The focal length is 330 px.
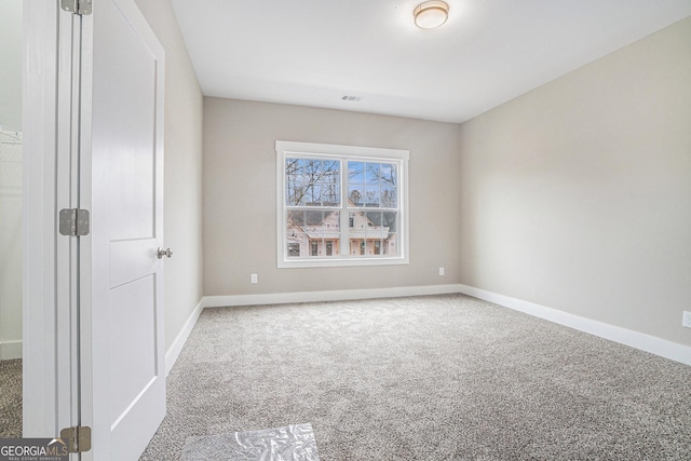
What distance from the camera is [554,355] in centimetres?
260

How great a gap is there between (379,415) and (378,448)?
0.88 feet

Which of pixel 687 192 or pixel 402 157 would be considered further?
pixel 402 157

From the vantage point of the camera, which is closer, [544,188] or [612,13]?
[612,13]

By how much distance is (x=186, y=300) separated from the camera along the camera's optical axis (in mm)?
2971

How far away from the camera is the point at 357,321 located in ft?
11.6

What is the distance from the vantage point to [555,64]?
323 cm

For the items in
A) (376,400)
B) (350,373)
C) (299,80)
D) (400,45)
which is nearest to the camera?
(376,400)

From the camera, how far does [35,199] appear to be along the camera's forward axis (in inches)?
42.4

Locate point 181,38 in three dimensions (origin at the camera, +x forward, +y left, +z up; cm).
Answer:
(279, 139, 163)

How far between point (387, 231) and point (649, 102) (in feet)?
10.00

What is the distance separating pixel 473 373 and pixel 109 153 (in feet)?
7.91

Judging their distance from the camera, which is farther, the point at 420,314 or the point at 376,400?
the point at 420,314

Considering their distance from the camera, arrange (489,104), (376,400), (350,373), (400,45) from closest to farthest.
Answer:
(376,400), (350,373), (400,45), (489,104)

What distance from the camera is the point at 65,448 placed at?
3.63 ft

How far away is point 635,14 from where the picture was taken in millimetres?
2457

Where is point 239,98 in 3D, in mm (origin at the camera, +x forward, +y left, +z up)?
(4152, 1344, 1665)

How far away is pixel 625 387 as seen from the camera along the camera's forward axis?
2.08m

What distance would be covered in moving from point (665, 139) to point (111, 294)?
3.83 meters

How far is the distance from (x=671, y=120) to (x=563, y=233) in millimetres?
1287

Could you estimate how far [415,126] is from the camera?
191 inches

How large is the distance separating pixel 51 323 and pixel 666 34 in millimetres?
4269

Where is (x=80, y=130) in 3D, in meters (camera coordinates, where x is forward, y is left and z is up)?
(1.11, 0.90, 0.34)
